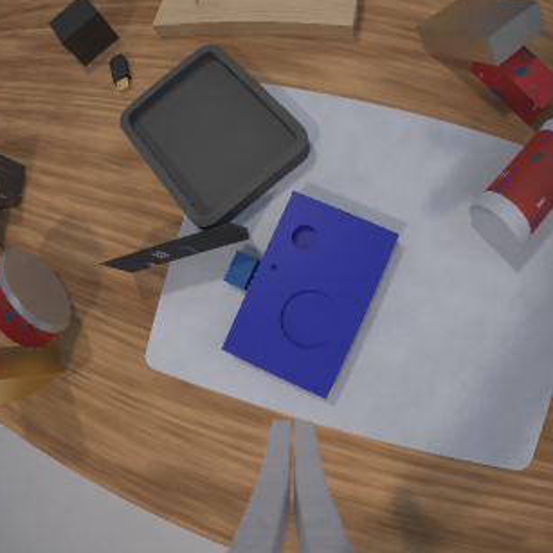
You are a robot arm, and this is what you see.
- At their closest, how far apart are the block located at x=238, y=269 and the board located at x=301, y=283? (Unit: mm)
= 5
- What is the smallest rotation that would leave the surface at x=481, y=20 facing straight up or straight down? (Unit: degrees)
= 38
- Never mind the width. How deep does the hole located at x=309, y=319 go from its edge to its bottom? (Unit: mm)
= 4
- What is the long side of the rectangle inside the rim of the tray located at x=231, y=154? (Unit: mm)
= 130
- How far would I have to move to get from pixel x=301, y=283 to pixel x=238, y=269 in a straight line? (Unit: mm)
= 51
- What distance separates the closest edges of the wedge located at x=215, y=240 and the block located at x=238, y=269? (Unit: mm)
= 9
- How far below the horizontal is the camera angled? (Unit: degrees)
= 78
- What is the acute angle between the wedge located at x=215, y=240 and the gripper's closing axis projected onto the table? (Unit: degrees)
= 14
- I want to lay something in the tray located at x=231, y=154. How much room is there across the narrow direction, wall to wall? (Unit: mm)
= 98
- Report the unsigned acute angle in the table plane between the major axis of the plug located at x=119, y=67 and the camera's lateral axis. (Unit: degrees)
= 70
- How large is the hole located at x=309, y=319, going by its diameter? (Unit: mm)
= 42
